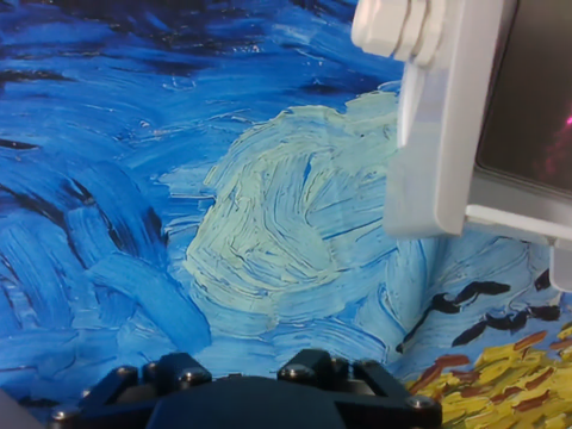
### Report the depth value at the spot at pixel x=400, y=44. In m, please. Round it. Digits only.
0.23

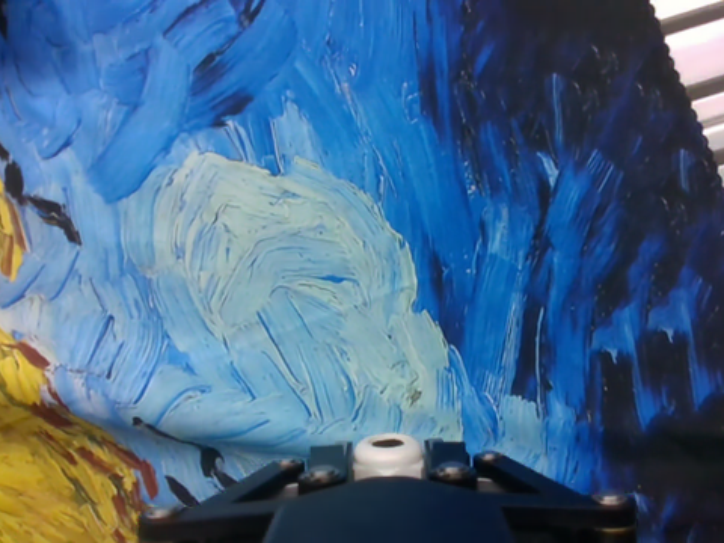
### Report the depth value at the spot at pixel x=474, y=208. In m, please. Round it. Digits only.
0.39

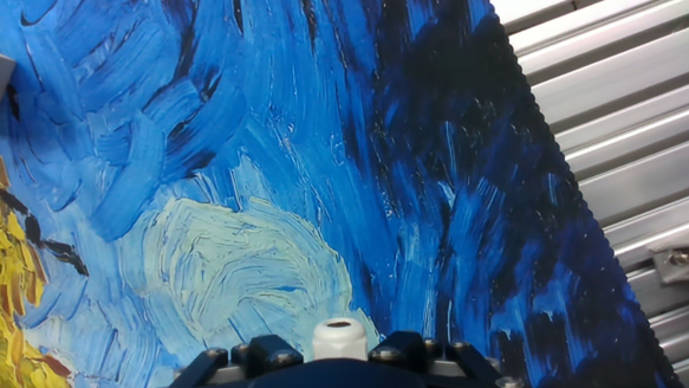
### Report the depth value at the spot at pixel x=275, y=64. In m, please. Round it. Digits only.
0.39

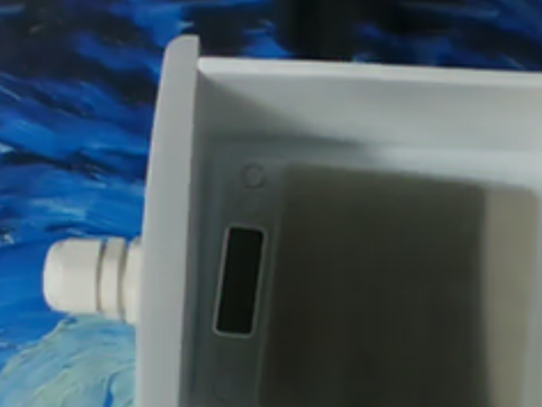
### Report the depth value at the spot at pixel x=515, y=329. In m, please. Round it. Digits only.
0.40

